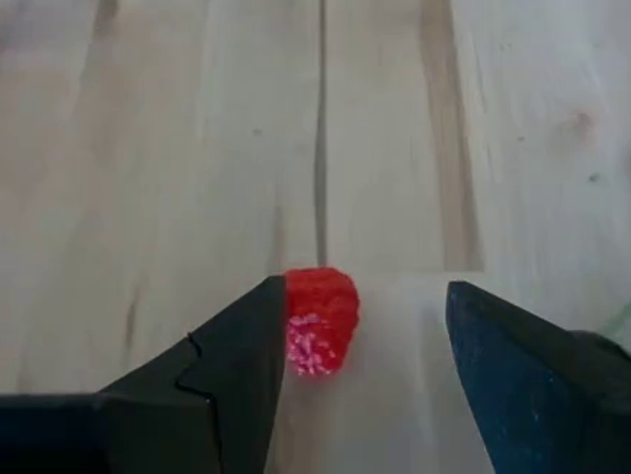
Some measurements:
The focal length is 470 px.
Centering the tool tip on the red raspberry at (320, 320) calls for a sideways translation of 1.1 cm left.
